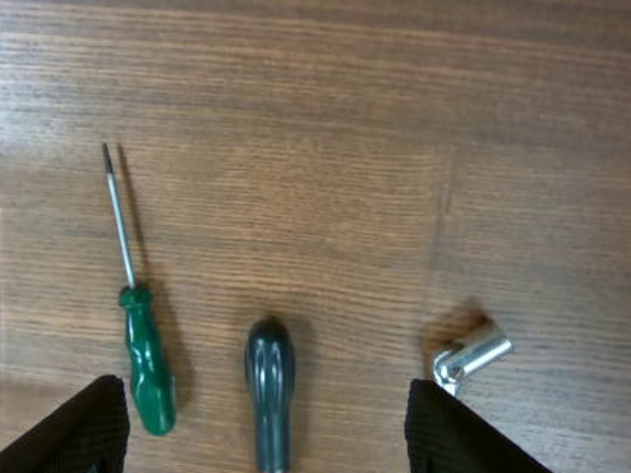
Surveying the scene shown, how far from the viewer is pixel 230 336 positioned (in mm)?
233

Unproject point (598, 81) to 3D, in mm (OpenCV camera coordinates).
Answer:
(115, -64, 210)

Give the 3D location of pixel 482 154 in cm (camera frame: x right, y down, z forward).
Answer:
(7.0, -3.5, 21.6)

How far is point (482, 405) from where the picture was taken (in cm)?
24.6

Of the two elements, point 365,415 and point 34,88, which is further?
point 365,415

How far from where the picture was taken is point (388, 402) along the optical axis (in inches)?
9.60

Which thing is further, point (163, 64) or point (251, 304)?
point (251, 304)

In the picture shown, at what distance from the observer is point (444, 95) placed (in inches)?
8.22

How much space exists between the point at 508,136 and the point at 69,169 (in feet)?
0.627

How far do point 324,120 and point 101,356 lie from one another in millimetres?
154

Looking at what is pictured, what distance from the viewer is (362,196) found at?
218 mm

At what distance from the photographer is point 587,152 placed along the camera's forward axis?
217mm

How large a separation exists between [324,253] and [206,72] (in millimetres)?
94

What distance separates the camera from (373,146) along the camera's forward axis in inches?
8.38

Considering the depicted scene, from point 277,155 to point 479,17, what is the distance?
0.099 meters

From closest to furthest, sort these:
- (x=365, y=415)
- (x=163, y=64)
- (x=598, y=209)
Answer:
(x=163, y=64) < (x=598, y=209) < (x=365, y=415)

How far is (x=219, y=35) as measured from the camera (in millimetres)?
199

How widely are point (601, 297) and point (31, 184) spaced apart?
0.859 feet

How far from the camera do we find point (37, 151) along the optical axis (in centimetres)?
20.7

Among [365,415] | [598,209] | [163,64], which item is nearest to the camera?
[163,64]

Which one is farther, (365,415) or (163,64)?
(365,415)

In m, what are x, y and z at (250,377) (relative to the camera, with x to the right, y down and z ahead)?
(-0.030, 0.064, 0.223)

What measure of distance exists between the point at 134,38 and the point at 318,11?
0.077 m
